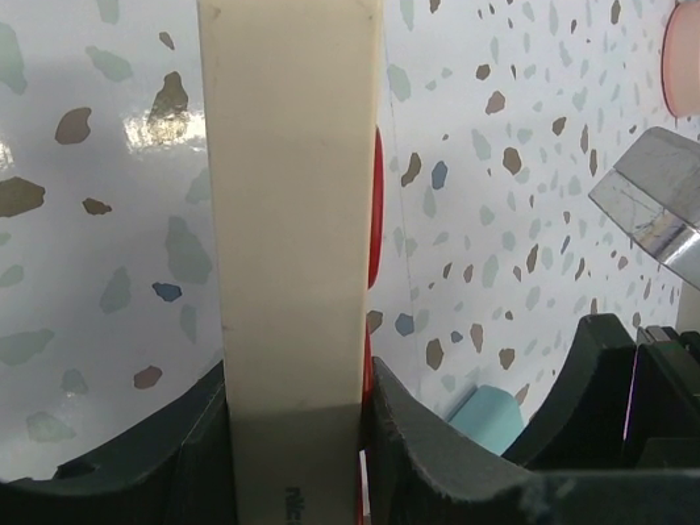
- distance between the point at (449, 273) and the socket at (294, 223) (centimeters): 21.0
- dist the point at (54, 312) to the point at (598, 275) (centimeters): 39.7
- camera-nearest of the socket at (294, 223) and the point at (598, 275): socket at (294, 223)
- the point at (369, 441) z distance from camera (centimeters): 11.8
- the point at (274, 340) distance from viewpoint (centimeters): 10.0
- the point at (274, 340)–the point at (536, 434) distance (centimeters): 11.2
